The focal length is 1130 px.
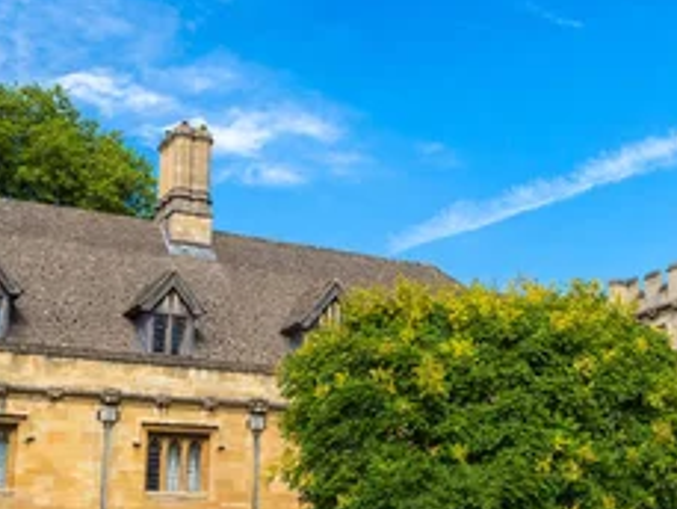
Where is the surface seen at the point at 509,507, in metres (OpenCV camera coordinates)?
(2.55, 3.76, 16.50)

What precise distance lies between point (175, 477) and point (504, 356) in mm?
16079

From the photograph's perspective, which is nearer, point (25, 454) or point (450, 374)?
point (450, 374)

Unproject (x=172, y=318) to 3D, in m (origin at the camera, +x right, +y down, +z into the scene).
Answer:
(-4.60, 1.82, 32.88)

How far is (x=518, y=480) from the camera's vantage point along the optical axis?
1641 centimetres

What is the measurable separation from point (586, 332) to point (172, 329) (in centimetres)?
1717

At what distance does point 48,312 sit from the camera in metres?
31.9

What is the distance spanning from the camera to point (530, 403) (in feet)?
56.2

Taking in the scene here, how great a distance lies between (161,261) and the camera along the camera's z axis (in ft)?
117

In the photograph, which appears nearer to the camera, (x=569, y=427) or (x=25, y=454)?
(x=569, y=427)

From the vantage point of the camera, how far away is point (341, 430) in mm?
17898

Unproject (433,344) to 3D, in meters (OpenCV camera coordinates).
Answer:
(1.53, 1.45, 17.96)

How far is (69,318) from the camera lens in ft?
105

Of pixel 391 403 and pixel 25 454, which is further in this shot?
pixel 25 454

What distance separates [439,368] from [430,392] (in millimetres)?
389

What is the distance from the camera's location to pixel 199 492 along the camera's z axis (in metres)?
31.6

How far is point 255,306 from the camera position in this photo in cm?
3570

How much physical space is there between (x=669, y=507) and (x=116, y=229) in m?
23.2

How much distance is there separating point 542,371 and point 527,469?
1.89m

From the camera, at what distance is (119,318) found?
3275 centimetres

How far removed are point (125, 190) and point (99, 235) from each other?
29.8 feet
